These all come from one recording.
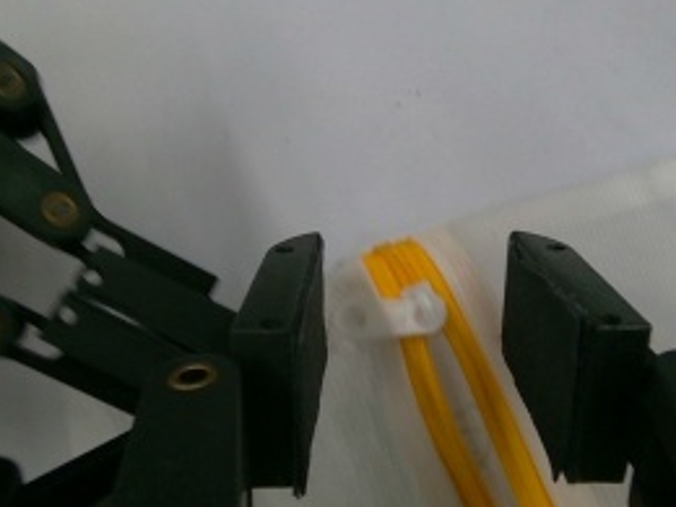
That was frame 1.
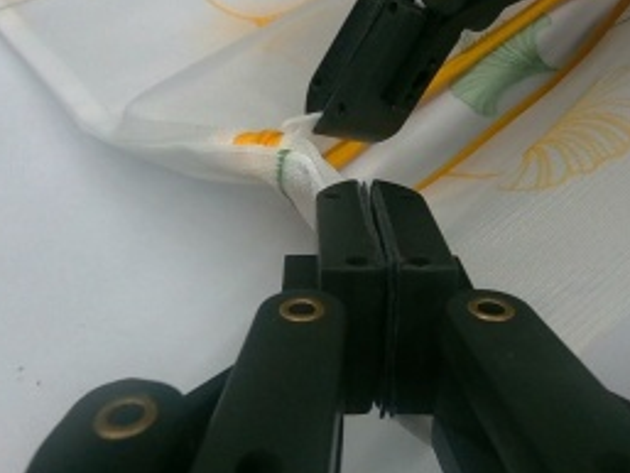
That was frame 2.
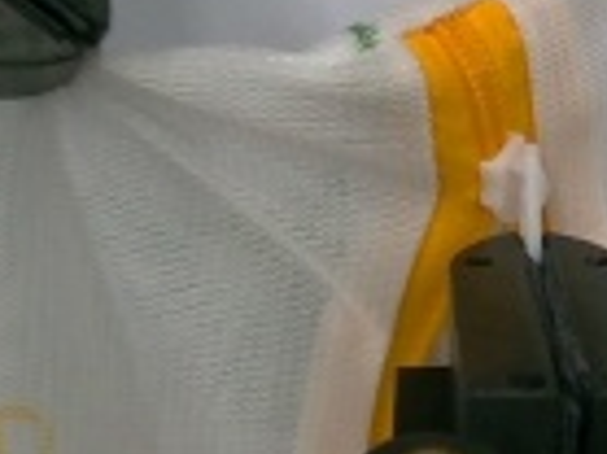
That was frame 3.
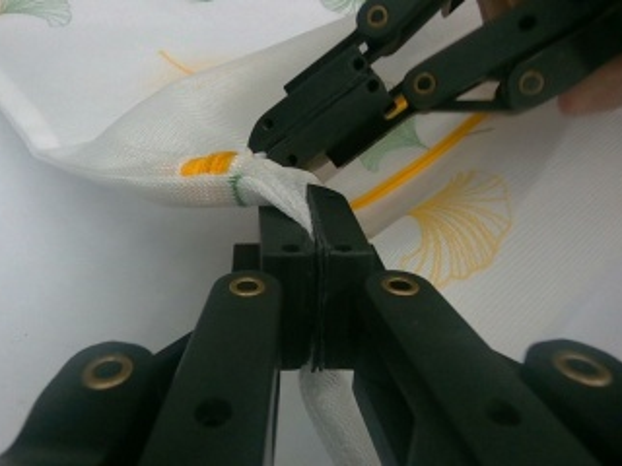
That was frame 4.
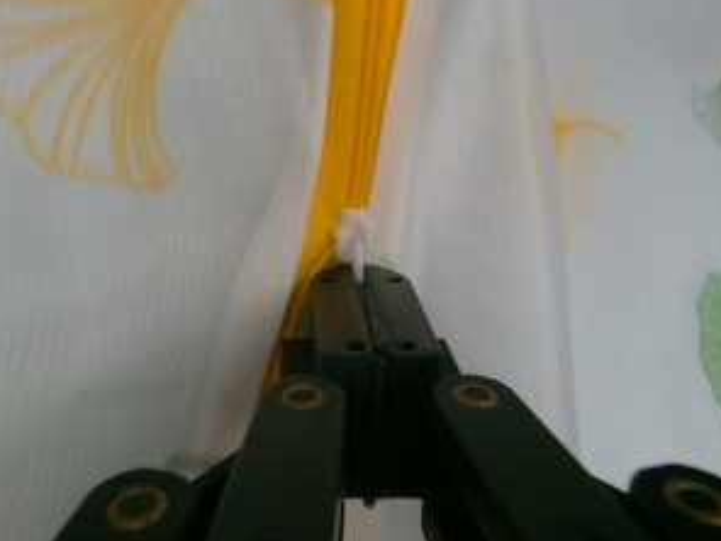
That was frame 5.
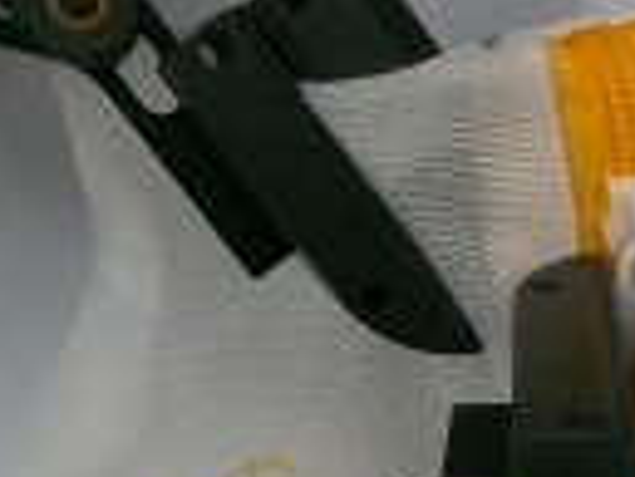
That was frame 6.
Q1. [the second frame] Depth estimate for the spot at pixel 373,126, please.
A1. 14.3 centimeters

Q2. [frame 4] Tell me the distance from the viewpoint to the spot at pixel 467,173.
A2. 19.4 centimeters

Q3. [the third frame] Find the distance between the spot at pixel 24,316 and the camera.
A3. 13.9 centimeters

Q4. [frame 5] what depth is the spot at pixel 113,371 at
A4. 9.2 centimeters

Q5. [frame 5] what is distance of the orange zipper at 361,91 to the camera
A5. 10.8 centimeters

